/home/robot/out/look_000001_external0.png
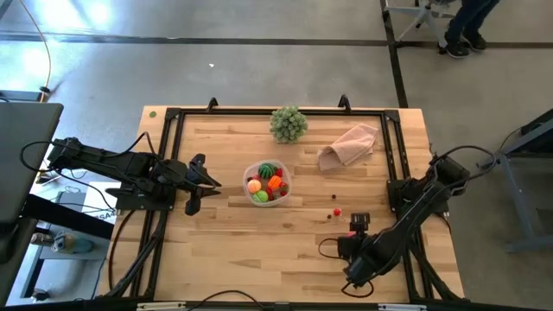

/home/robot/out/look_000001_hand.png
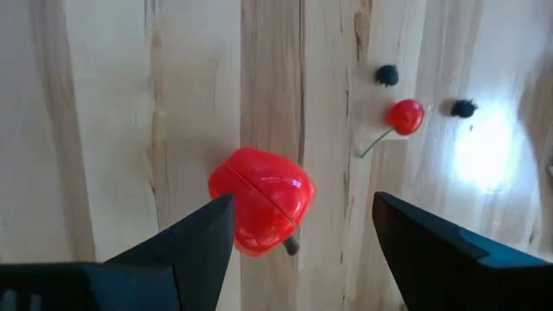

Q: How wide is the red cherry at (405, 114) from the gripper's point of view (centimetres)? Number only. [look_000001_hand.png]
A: 2.4
